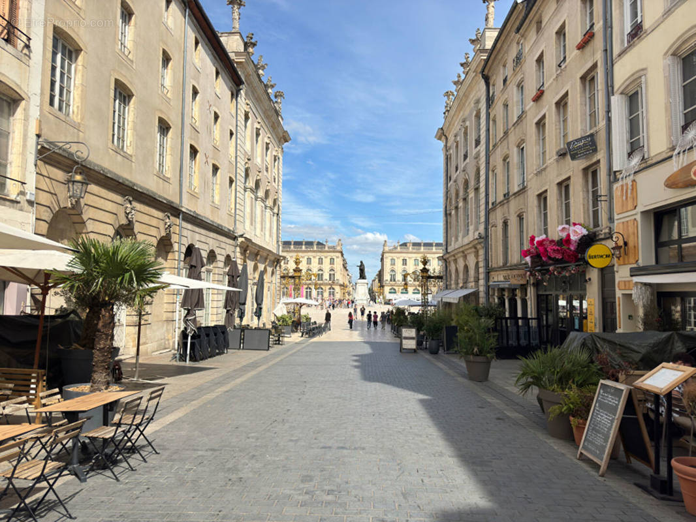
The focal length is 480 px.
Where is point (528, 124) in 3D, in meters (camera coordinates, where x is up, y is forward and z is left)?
(5.86, 20.86, -7.76)

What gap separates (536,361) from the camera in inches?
295

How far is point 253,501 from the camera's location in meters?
4.74

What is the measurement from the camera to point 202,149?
74.7 feet

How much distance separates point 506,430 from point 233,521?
15.7ft

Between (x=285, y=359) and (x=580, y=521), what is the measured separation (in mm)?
13592

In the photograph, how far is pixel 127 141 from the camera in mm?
16016

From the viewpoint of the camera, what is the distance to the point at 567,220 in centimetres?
1750

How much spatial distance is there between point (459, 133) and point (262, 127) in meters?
14.5

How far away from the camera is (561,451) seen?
6.45 meters

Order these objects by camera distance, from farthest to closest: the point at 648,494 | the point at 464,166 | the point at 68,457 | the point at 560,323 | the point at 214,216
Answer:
the point at 464,166, the point at 214,216, the point at 560,323, the point at 68,457, the point at 648,494

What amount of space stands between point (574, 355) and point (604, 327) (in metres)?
8.14

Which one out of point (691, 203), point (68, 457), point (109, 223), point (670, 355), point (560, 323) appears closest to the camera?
point (68, 457)

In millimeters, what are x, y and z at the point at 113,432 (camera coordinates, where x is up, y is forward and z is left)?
(-2019, 5691, 2755)

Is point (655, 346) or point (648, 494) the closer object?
point (648, 494)

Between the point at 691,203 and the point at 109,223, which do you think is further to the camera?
the point at 109,223

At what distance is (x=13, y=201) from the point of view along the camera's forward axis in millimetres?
10258

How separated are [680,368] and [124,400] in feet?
28.5

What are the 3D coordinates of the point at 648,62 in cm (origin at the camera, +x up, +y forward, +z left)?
(476, 1162, -719)

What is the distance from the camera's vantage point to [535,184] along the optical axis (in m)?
19.9

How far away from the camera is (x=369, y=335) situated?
105 feet

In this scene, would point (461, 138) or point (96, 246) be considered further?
point (461, 138)

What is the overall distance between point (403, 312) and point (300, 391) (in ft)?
63.4
